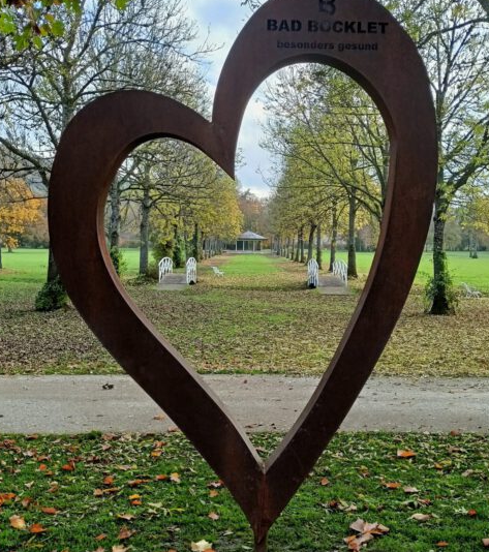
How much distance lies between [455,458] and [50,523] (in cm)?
359

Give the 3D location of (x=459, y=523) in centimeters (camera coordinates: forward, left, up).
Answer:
(402, -155, -178)

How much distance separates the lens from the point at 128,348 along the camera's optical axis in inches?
128

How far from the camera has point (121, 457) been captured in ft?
18.1

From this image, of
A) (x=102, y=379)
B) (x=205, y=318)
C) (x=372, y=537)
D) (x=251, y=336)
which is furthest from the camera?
(x=205, y=318)

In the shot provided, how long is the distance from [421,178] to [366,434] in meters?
3.73

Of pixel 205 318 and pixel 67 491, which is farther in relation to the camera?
pixel 205 318

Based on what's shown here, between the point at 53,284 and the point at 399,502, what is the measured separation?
569 inches

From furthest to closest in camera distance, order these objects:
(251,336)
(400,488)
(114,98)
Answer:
1. (251,336)
2. (400,488)
3. (114,98)

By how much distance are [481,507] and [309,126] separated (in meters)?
16.9

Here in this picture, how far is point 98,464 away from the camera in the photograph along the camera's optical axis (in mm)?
5345

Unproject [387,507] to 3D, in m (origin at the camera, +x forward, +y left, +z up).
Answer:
(4.34, -1.10, -1.78)

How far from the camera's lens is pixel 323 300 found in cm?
2049

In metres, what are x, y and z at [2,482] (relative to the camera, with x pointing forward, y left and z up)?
(4.90, 2.03, -1.74)

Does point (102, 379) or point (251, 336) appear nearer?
point (102, 379)

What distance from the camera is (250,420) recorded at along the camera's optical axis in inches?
259

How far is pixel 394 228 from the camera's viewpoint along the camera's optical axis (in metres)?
3.10

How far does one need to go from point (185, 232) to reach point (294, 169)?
50.9 ft

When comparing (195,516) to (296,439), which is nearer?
(296,439)

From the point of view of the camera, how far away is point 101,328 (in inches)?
127

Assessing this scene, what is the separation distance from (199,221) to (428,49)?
2033 cm

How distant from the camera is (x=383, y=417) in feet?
21.7

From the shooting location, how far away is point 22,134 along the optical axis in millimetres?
17954
